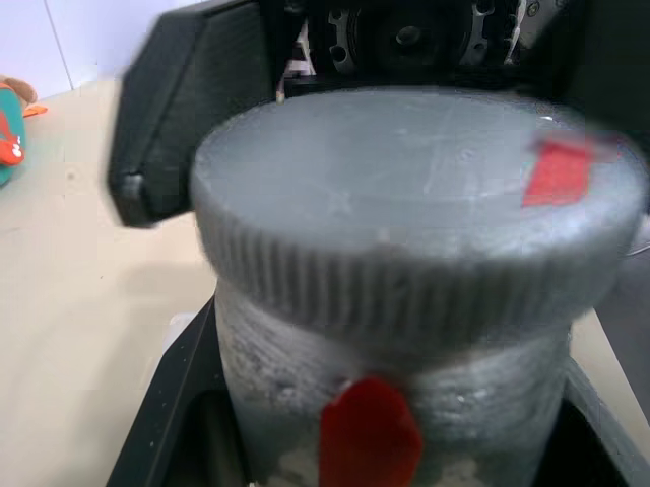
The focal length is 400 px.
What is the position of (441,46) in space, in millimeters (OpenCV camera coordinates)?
(28, -48, 96)

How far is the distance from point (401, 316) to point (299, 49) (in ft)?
0.230

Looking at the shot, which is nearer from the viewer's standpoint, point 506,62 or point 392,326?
point 392,326

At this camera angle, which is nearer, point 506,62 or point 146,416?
point 146,416

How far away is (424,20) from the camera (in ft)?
0.309

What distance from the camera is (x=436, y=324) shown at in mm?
55

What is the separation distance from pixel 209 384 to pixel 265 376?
10 millimetres

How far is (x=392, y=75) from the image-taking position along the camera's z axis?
10.1cm

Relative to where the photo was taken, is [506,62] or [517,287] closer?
[517,287]

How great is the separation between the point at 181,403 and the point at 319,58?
0.082m

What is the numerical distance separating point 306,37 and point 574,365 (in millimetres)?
87

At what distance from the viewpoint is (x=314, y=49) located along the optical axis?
96 millimetres

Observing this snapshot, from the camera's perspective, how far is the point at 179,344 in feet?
0.224

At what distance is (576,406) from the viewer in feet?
0.200

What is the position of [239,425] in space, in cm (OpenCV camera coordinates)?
(-1.3, 2.9, 6.4)

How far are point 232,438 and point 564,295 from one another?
0.177ft

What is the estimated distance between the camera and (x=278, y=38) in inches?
3.27

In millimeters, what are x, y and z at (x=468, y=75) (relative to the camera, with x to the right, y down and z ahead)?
(35, -41, 97)

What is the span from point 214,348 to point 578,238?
0.057 m

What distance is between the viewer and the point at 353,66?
0.330 feet

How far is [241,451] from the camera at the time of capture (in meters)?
0.065
